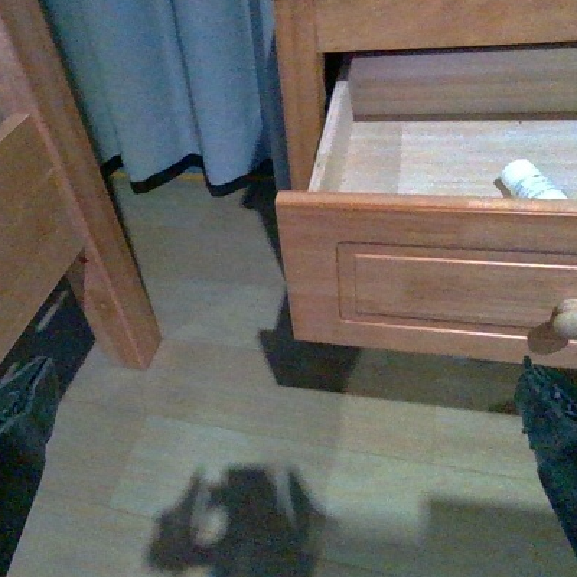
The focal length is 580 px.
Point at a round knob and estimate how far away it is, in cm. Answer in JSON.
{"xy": [574, 322], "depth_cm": 34.1}
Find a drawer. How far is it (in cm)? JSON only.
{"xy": [408, 253], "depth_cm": 36.1}
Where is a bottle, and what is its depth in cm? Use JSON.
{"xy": [524, 181], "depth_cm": 44.9}
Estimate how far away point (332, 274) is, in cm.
39.2
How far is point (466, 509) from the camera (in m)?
0.591
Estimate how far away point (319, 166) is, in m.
0.446
